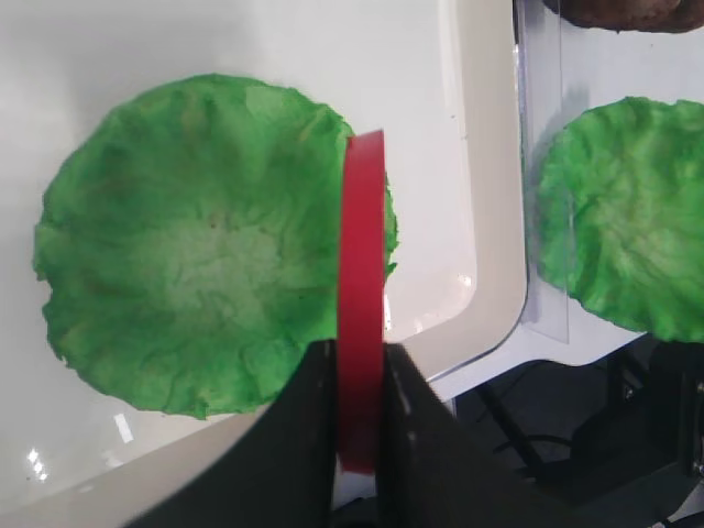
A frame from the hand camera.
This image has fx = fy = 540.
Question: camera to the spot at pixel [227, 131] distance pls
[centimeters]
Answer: 17.3 cm, roughly.

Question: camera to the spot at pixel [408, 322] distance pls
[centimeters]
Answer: 25.6 cm, roughly.

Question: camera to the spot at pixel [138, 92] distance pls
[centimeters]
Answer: 17.8 cm, roughly.

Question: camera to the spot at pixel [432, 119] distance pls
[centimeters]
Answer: 23.5 cm, roughly.

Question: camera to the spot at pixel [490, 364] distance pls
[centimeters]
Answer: 28.8 cm, roughly.

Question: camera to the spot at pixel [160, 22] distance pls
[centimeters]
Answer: 17.6 cm, roughly.

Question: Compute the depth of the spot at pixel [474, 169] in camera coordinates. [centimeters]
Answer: Around 25.1 cm.

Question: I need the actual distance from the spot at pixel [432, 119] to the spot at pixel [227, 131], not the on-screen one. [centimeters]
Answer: approx 9.9 cm

